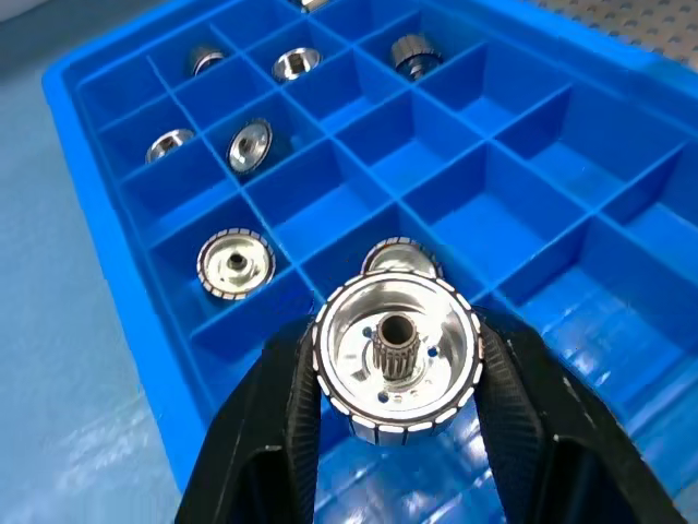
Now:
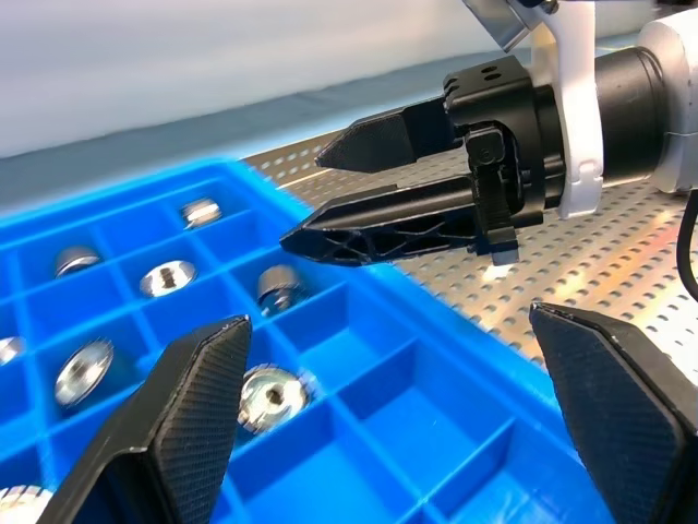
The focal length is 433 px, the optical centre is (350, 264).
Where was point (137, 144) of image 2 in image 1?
out of view
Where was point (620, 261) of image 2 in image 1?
out of view
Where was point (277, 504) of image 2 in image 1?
[442, 237]
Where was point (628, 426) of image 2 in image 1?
on the gripper
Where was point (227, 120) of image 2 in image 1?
out of view
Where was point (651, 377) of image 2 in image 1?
on the gripper
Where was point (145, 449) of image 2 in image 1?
on the gripper
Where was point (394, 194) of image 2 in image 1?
out of view
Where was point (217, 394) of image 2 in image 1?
on the gripper
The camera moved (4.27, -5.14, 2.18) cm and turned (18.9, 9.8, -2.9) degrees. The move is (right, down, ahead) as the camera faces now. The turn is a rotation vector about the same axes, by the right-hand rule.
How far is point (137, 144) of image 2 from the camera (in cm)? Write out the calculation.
In image 1: out of view, so can't triangulate
Estimated depth ≈ 53.1 cm
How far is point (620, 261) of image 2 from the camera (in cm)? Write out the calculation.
In image 1: out of view, so can't triangulate
Estimated depth ≈ 35.8 cm
